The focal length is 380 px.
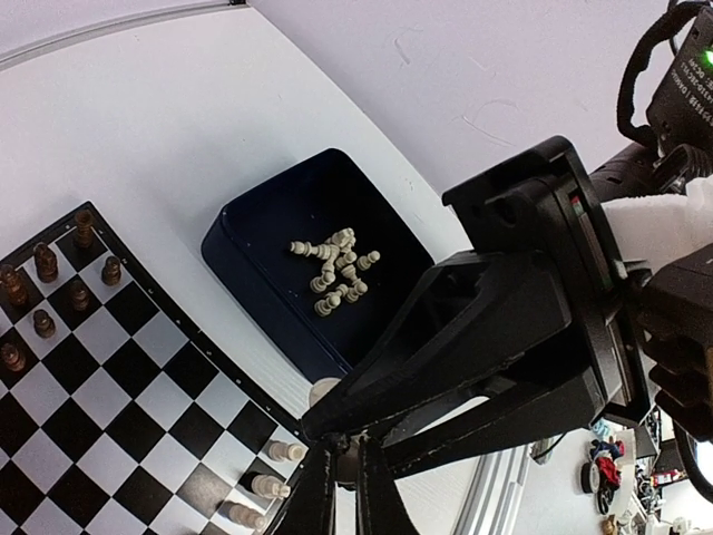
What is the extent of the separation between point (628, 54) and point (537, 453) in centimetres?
59.7

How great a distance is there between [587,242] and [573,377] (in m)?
0.037

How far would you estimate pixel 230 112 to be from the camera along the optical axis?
411 millimetres

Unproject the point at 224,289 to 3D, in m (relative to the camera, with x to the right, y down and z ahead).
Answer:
(-0.106, 0.024, 0.320)

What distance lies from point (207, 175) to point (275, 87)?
203 mm

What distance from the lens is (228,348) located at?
0.298 meters

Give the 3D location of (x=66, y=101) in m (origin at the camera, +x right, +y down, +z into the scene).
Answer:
(-0.280, -0.159, 0.285)

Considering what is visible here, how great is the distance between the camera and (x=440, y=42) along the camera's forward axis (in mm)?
495

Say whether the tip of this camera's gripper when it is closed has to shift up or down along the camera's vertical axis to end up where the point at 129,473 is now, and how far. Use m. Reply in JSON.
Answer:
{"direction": "down", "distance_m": 0.088}

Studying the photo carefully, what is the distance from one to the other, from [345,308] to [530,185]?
1.014ft

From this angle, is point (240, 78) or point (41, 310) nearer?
point (41, 310)

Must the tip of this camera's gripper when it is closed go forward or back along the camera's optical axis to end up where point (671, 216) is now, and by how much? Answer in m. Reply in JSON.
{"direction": "back", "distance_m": 0.024}

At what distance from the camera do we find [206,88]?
1.327 ft

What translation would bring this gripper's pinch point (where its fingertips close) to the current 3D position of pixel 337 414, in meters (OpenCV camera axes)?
(-0.002, -0.012, 0.003)

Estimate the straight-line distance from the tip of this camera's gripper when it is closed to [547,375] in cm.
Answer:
6.1

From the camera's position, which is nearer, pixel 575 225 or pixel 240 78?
pixel 575 225

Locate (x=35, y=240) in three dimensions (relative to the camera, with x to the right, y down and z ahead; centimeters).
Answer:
(-23.3, -1.6, 21.8)

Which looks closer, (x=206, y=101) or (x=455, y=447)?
(x=455, y=447)

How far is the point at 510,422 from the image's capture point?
92 mm

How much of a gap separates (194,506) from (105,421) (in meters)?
0.084

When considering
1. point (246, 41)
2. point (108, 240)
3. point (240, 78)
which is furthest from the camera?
point (246, 41)

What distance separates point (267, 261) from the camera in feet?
1.172

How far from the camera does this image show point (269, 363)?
0.314 metres

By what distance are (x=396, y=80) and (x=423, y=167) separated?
0.155m

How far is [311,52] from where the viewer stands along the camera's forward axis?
0.584m

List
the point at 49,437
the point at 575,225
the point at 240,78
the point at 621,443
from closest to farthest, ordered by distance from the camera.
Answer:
1. the point at 575,225
2. the point at 49,437
3. the point at 240,78
4. the point at 621,443

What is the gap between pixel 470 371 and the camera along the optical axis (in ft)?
0.293
